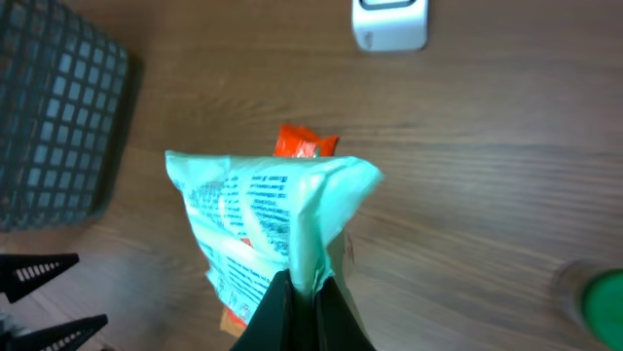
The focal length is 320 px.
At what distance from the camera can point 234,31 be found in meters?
0.551

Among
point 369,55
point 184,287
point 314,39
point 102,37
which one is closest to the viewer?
point 369,55

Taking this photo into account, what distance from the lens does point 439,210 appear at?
0.380 m

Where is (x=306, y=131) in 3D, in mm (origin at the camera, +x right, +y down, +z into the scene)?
(-4, -62, 461)

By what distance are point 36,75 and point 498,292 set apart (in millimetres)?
684

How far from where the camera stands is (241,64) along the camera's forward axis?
0.534 m

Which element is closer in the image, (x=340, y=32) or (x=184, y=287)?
(x=340, y=32)

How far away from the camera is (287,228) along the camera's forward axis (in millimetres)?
91

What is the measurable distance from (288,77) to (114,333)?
0.555 m

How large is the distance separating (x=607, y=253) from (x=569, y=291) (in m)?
0.052

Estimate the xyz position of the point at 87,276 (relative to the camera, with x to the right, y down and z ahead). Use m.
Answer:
(-0.443, 0.204, 0.625)

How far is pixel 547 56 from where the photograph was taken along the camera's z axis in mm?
354

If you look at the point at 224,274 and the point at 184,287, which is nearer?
the point at 224,274

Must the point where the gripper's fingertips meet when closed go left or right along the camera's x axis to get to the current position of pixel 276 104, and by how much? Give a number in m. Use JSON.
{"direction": "left", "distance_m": 0.050}

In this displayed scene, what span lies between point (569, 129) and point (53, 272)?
24.77 inches

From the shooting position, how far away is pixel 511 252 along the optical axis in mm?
345

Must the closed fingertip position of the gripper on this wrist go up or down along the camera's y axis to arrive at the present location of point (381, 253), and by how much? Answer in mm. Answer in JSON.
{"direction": "down", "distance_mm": 67}

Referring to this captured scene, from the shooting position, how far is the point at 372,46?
425 mm

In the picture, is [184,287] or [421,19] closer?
[421,19]

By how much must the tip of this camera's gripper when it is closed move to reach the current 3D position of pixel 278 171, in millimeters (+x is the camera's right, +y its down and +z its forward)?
(-9, -36, 3)

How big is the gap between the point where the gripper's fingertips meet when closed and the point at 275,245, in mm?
17

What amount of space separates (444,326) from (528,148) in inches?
8.76

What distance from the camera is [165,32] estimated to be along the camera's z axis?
62.4cm

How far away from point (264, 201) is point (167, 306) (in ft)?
1.740

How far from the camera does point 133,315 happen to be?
55.9 centimetres

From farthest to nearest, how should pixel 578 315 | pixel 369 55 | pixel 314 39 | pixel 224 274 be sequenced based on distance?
pixel 314 39
pixel 369 55
pixel 578 315
pixel 224 274

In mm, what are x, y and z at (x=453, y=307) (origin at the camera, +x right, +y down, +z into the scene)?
(166, 153, 360)
